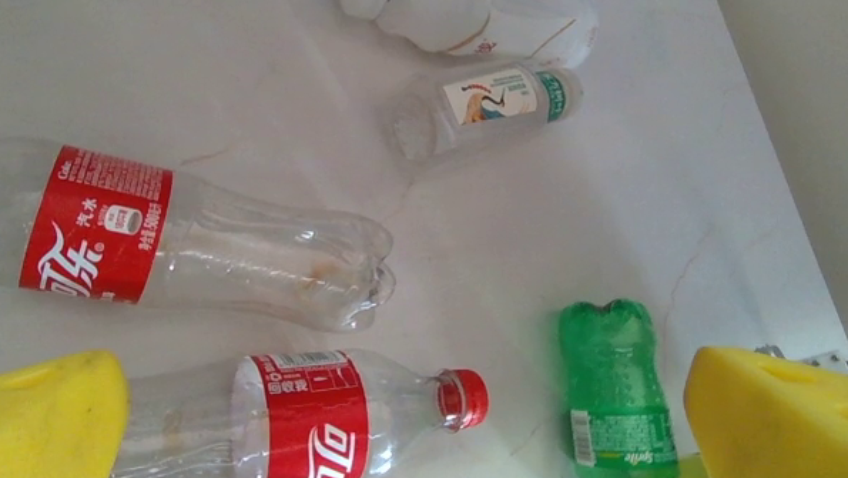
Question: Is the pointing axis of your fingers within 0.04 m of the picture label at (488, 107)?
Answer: Nope.

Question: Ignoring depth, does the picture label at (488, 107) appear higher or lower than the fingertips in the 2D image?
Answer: Higher.

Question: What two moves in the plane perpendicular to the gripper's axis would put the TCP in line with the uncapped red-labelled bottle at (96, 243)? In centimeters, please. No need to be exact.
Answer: Left: 12 cm and down: 5 cm.

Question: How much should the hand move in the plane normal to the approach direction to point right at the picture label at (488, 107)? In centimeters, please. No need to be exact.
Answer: Right: 5 cm and down: 5 cm.

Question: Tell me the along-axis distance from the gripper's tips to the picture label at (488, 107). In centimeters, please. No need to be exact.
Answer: ~27 cm.

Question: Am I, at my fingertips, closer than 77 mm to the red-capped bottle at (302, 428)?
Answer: Nope.

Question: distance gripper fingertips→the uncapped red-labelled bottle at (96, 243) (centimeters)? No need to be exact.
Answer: ~18 cm.

